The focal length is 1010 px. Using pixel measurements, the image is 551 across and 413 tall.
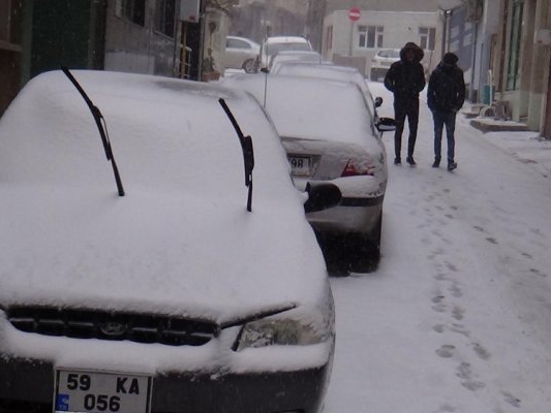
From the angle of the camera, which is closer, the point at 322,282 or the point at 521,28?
the point at 322,282

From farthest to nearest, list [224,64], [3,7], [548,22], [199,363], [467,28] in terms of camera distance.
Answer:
[224,64], [467,28], [548,22], [3,7], [199,363]

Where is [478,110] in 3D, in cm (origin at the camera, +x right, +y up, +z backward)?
(606, 286, -3009)

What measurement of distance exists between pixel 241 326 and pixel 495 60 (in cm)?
2887

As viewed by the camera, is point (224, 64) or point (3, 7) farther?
point (224, 64)

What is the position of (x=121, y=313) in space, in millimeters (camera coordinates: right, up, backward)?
(-535, -371, -3515)

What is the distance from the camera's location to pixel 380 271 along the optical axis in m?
7.95

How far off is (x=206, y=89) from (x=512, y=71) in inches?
946

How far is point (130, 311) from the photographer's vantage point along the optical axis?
138 inches

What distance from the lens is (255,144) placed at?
5.02 m

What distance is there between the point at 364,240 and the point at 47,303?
446 centimetres

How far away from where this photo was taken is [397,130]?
48.6ft

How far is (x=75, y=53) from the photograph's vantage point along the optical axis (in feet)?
45.0

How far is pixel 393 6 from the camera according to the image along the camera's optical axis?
223 ft

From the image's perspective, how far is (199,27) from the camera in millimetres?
25901

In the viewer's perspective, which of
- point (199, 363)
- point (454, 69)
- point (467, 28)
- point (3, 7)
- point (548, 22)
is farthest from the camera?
point (467, 28)

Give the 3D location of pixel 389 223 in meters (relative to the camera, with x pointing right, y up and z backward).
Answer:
(1.14, -0.17, -10.11)

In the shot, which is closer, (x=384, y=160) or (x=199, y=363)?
(x=199, y=363)

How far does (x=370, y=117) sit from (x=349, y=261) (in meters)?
1.45

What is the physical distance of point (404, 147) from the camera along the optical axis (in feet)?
60.4

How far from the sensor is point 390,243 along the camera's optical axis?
9.08 metres

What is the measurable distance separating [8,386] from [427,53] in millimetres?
56177

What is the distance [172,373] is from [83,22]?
10925mm
